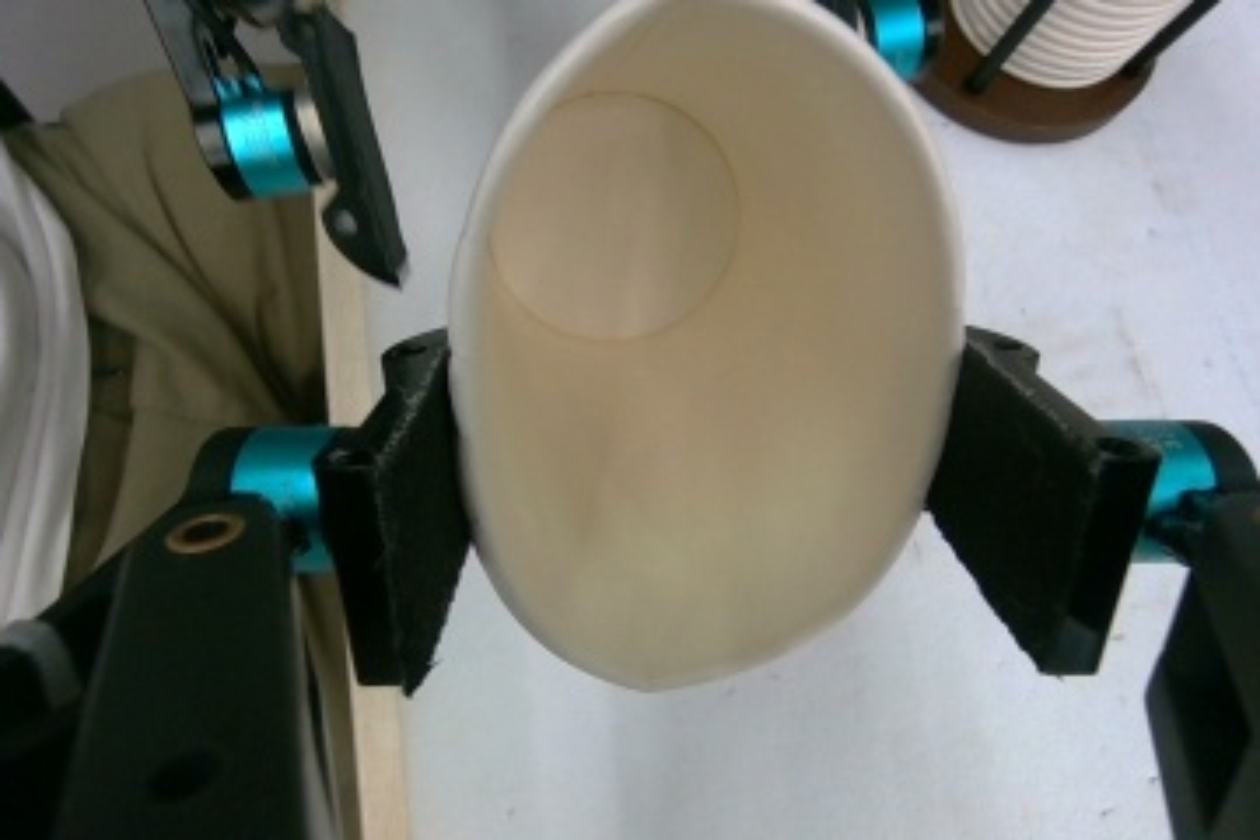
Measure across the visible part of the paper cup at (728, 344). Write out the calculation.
Real span ≈ 6.6 cm
Endpoints: (453, 344), (960, 344)
Span in the image = 960 − 453 = 507 px
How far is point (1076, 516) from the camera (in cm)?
7.8
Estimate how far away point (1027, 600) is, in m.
0.09
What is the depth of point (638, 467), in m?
0.14
